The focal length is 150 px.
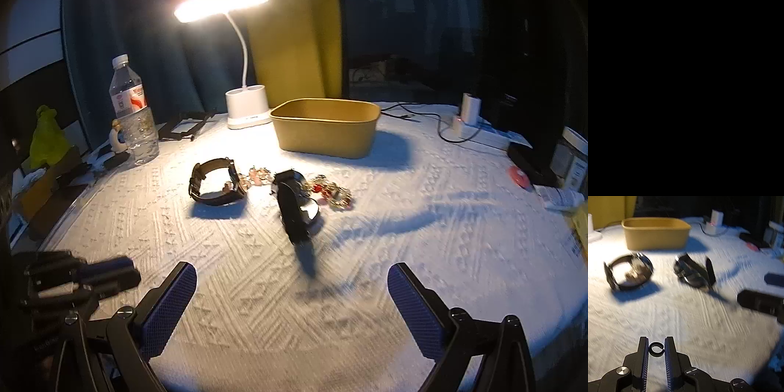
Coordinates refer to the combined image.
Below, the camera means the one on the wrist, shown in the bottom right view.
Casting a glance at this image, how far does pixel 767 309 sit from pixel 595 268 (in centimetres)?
27.7

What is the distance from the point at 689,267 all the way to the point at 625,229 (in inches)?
6.91

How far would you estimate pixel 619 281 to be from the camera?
229mm

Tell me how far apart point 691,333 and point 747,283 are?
0.602ft

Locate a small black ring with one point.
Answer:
(656,349)

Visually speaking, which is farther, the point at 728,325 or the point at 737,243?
the point at 737,243

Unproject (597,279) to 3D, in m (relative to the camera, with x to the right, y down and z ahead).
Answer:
(-0.144, -0.026, 0.224)

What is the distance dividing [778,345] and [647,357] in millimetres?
189

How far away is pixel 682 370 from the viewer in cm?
7.6

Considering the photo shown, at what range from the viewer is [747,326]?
20.2cm

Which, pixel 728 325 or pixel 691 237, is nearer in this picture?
pixel 728 325

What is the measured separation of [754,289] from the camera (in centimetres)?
28.7

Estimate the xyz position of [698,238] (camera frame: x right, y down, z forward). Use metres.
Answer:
(0.041, -0.169, 0.458)

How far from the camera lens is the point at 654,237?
0.313 meters

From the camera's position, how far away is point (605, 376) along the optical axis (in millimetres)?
60

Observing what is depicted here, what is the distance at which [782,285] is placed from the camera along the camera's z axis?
198mm

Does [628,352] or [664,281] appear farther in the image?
[664,281]

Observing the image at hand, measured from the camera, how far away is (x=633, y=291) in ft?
0.707
